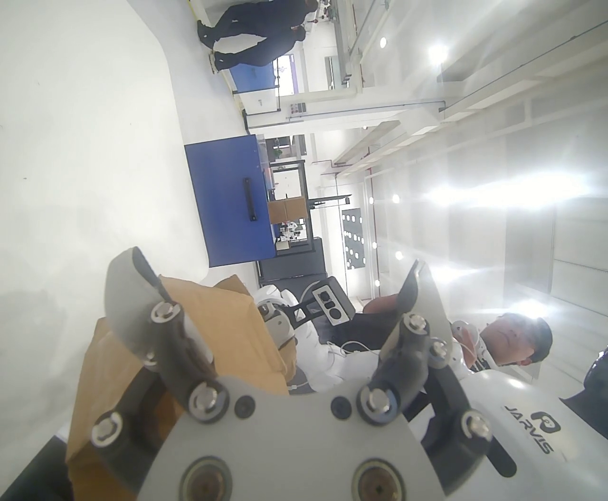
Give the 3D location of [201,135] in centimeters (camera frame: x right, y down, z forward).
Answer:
(-122.7, -149.7, 291.6)

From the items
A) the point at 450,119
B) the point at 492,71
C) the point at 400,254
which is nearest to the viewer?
the point at 492,71

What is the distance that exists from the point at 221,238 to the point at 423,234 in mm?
5959

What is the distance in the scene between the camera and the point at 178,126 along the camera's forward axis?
0.581 m

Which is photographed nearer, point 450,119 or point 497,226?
point 497,226

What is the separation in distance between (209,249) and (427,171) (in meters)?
6.151

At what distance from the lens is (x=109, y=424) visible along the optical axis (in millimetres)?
63

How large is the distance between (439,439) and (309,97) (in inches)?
264.04

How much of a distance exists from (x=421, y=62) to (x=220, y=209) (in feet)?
20.521

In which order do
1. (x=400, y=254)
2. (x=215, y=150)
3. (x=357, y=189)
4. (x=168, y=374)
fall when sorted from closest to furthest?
(x=168, y=374)
(x=215, y=150)
(x=400, y=254)
(x=357, y=189)

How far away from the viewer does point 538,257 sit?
3.543 metres

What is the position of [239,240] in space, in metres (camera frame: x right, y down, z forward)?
(-0.188, -0.034, 0.774)

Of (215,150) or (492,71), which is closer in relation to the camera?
(215,150)

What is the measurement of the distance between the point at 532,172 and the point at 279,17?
4.635 metres

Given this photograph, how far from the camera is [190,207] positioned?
1.954ft

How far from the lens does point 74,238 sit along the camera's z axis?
0.803 feet

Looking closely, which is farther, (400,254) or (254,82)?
(400,254)

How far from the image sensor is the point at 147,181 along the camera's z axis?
41.3 centimetres

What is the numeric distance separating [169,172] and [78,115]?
0.235 metres

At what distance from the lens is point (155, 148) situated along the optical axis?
453 millimetres

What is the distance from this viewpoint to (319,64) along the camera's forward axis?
601.0 centimetres

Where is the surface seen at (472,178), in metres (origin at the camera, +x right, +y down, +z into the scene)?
(3.587, -1.457, 4.446)

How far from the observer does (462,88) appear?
14.793 feet
